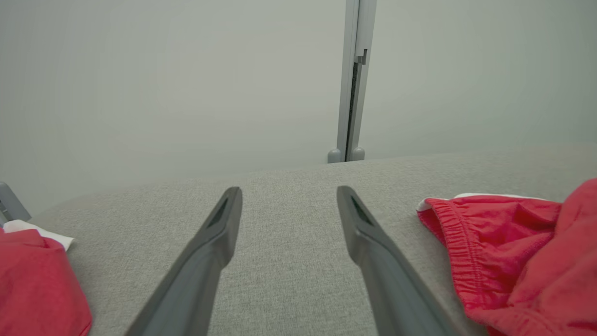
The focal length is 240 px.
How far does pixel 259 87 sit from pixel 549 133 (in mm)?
986

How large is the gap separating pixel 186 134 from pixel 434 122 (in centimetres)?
71.5

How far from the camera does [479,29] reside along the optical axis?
23.78 inches

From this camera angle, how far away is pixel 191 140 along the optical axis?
0.645m

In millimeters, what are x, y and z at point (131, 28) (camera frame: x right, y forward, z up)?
(-361, 506, 303)

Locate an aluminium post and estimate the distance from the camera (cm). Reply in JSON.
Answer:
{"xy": [353, 88], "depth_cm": 65.8}

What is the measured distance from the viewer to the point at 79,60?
0.517 m

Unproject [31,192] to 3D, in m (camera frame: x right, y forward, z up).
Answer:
(-0.773, 0.644, -0.069)

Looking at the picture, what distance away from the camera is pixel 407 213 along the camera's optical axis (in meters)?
0.257

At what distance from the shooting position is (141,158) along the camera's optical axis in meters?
0.648

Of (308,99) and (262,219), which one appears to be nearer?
(262,219)

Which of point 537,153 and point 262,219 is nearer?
point 262,219

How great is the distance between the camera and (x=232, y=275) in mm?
197

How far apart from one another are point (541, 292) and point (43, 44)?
849mm

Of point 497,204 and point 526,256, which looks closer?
point 526,256

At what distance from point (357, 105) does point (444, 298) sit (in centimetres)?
56.8

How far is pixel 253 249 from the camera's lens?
22.2 centimetres

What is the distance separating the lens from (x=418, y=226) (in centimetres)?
24.0
